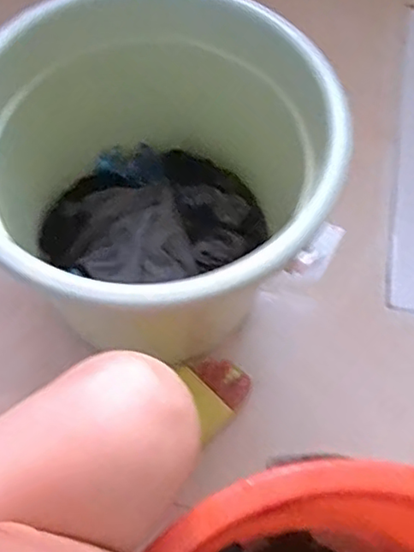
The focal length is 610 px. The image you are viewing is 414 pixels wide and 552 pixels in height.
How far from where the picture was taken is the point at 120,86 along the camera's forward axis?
0.710 metres

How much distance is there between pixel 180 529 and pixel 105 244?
0.416 meters

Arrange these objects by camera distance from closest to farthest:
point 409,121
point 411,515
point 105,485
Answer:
point 105,485, point 411,515, point 409,121

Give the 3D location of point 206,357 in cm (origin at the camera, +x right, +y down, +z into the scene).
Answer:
(-0.2, 10.0, 76.4)

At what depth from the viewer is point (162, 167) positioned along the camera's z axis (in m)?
0.794

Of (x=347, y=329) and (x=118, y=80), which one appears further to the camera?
(x=347, y=329)

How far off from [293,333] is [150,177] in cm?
27.1

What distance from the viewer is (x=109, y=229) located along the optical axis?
0.738m

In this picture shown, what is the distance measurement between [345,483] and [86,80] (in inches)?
20.04

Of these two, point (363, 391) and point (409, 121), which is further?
point (409, 121)

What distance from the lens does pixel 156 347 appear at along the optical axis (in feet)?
2.435

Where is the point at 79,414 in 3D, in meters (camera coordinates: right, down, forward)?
(-0.062, 0.066, 0.295)

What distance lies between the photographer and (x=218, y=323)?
2.487 feet

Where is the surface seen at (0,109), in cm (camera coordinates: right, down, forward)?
(-20.8, -16.8, 60.0)

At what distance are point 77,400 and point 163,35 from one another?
0.496 metres

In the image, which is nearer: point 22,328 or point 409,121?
point 22,328

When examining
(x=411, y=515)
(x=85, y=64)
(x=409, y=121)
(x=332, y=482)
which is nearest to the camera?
(x=332, y=482)

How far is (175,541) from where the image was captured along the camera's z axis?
37.0 centimetres

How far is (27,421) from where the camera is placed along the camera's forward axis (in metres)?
0.305

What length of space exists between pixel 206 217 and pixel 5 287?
0.265 metres

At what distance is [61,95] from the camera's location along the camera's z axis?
684 mm

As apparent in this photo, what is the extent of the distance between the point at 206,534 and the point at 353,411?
43.1 cm

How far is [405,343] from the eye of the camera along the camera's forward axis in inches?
31.71
